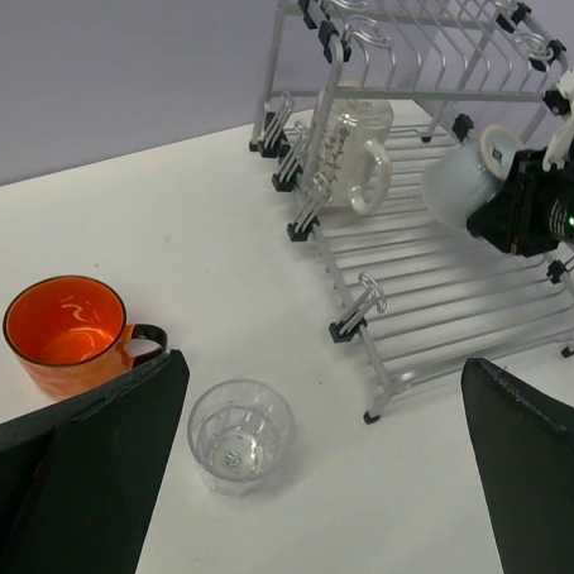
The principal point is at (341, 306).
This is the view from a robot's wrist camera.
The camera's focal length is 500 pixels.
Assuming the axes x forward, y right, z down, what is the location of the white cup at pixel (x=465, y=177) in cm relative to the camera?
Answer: 52.3, 13.1, -13.6
